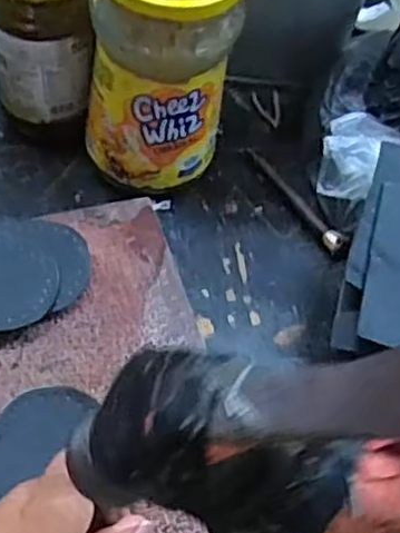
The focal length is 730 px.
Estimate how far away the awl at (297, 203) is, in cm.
44.6
